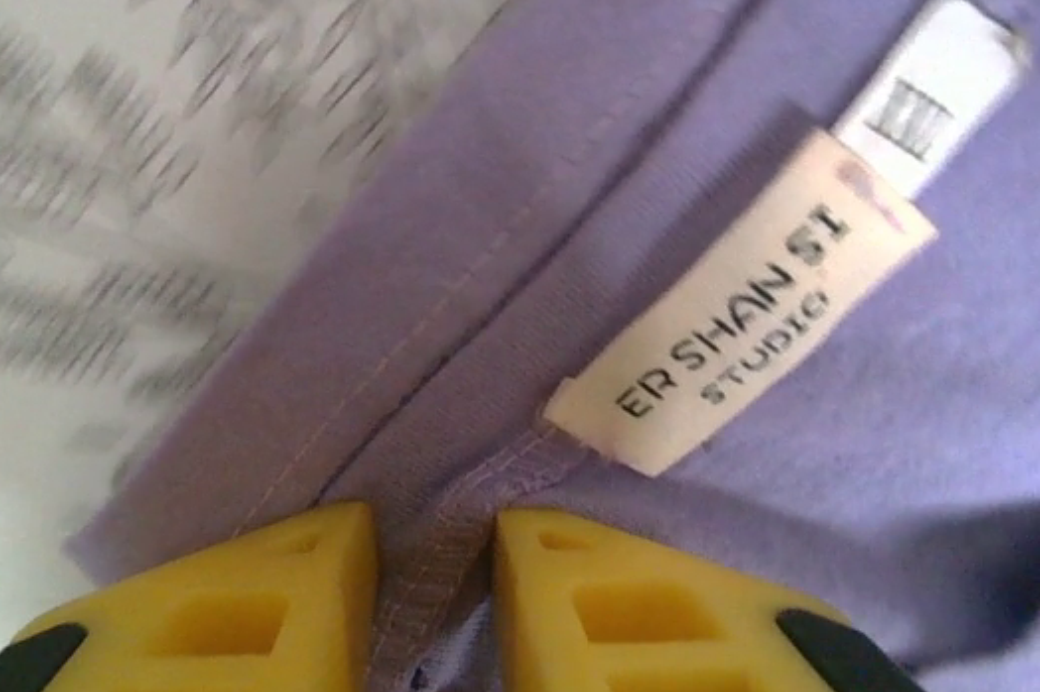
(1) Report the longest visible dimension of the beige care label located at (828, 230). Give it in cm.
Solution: About 4 cm
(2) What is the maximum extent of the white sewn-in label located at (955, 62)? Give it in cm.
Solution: About 2 cm
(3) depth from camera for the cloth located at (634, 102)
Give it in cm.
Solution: About 9 cm
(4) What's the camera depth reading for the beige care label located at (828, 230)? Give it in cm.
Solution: About 9 cm
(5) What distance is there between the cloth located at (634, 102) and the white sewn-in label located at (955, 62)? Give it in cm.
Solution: About 4 cm
